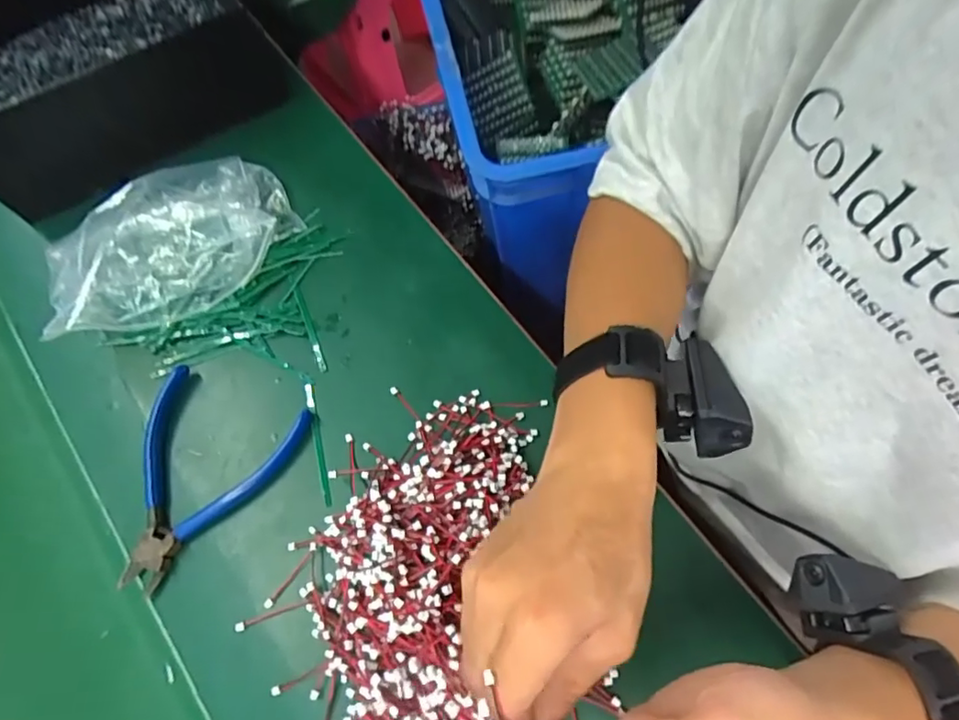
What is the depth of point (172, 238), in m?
0.397
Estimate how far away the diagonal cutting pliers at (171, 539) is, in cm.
37.5
